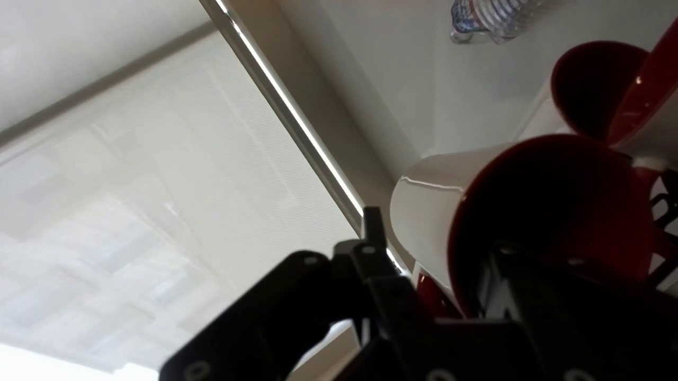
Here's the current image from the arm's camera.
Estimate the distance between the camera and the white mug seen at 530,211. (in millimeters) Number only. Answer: 198
